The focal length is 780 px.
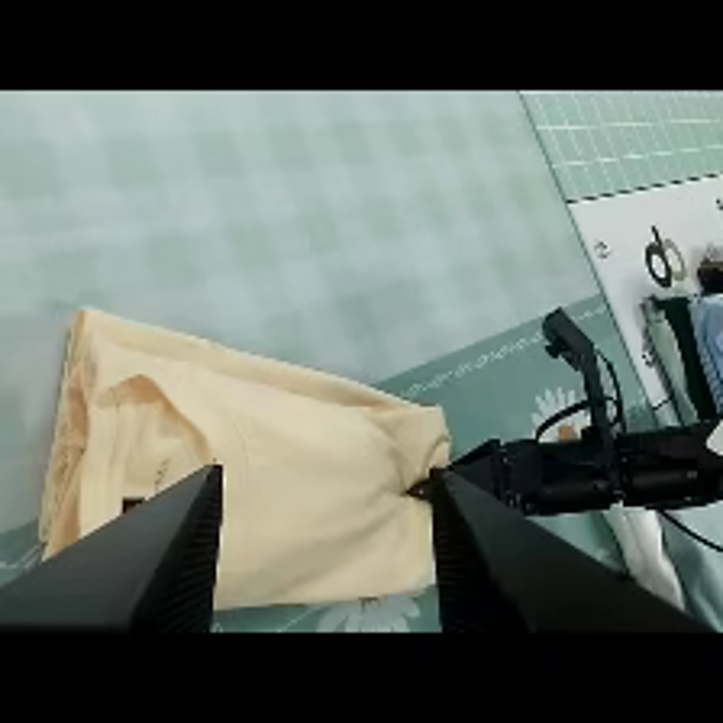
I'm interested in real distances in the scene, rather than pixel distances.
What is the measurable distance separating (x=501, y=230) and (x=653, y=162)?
43.5 cm

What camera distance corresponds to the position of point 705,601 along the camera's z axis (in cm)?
76.4

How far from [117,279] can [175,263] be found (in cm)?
4.9

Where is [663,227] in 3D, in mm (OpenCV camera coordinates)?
(458, -205, 1086)

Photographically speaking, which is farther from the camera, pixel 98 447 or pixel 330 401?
pixel 330 401

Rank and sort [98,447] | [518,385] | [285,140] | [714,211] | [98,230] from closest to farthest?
[98,447], [98,230], [285,140], [518,385], [714,211]

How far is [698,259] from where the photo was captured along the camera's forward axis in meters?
1.127

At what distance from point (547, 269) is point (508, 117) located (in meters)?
0.192

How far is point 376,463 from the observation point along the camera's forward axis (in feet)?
1.881

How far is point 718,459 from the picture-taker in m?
0.525

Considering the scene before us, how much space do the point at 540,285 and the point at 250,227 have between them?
0.376 meters

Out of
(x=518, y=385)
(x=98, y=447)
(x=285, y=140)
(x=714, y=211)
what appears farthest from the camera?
(x=714, y=211)

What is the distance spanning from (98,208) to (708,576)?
2.158ft

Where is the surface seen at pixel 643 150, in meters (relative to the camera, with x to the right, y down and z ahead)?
(0.443, -0.323, 1.116)

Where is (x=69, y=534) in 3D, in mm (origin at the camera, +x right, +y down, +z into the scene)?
(-150, 90, 436)

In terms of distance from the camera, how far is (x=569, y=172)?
0.962 meters

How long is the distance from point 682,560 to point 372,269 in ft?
1.403

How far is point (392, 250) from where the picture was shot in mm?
713

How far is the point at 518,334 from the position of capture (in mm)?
799

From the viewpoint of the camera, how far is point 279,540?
0.503 meters

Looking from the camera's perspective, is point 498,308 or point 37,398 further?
point 498,308

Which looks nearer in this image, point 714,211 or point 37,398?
point 37,398

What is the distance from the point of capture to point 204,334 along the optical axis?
558 millimetres
